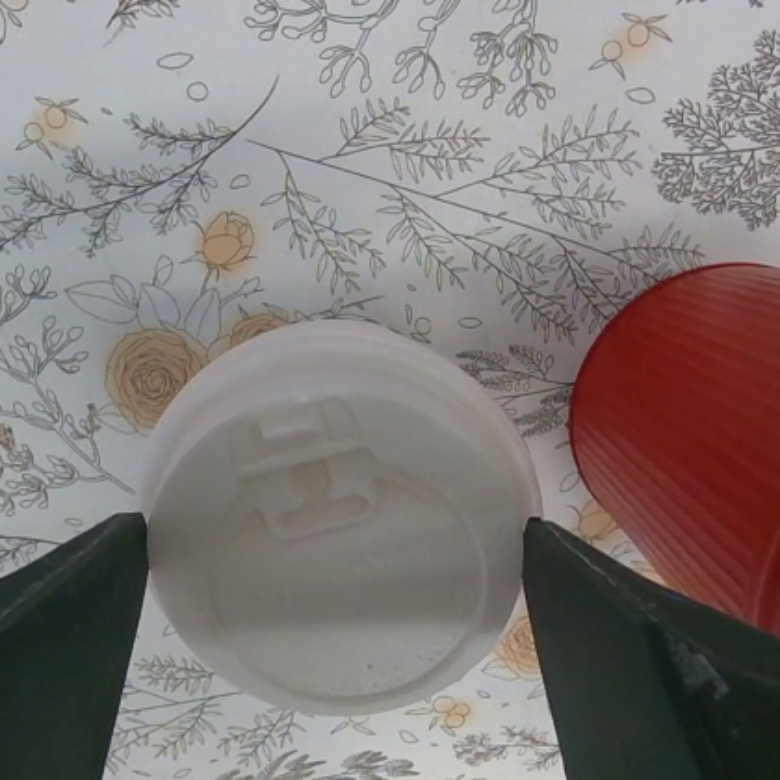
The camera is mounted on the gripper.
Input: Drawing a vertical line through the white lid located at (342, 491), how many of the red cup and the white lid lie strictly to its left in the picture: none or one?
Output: None
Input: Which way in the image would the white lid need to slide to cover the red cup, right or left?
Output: Right
